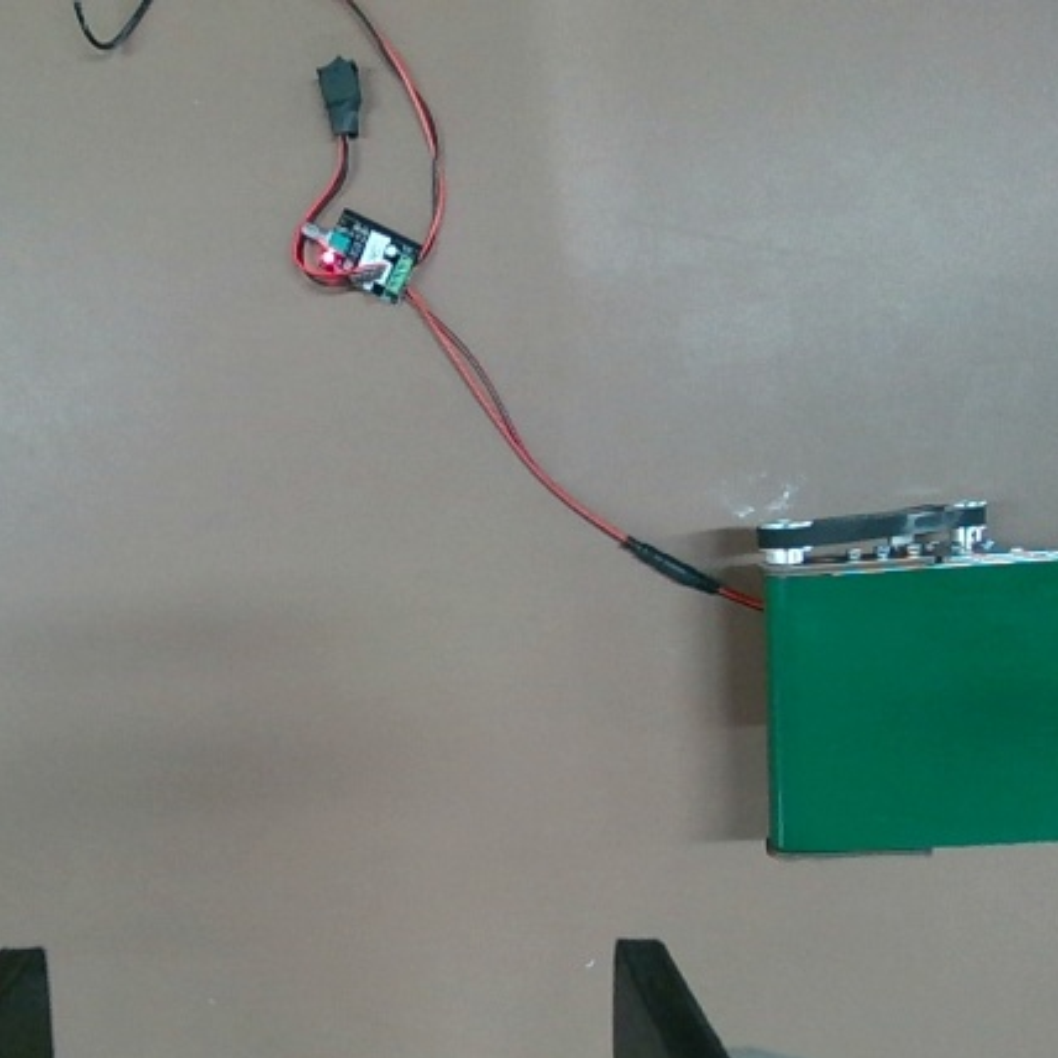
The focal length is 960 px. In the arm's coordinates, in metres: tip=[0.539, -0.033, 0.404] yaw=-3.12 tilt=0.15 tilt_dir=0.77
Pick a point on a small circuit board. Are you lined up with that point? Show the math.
Small circuit board: at (367, 245)
Where the gripper would land: (459, 575)
Error right in the picture ~ -0.050 m
Error up in the picture ~ 0.185 m
Picture right, in the arm's axes = (cos(yaw), sin(yaw)) = (cos(-3.12), sin(-3.12)) = (-1.000, -0.022)
Picture up, in the arm's axes = (-sin(yaw), cos(yaw)) = (0.022, -1.000)
Move = error right * picture right + error up * picture up = -0.050 * (-1.000, -0.022) + 0.185 * (0.022, -1.000) = (0.054, -0.184) m
Goal = tip + move = (0.539, -0.033) + (0.054, -0.184) = (0.593, -0.217) m
Length of the move = sqrt(0.054**2 + (-0.184)**2) = 0.192 m
Lined up (within 0.02 m)? 0.192 >= 0.02, so no
